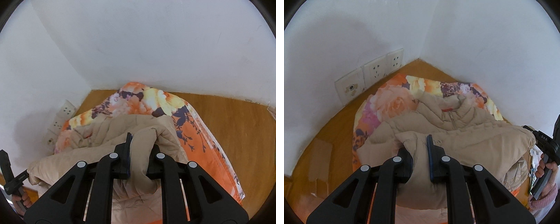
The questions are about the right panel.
Would you say pixel [472, 68] or the orange floral cloth near [391, 101] is farther from the camera?
Answer:
pixel [472, 68]
Estimate depth: pixel [422, 97]. (Unit: metres) Number only.
Answer:
0.293
Which of these is closer to the viewer: pixel [424, 189] or pixel [495, 98]?
Answer:
pixel [424, 189]
For this image, determine the depth of pixel [421, 109]. (Unit: metres) Number only.
Answer:
0.275
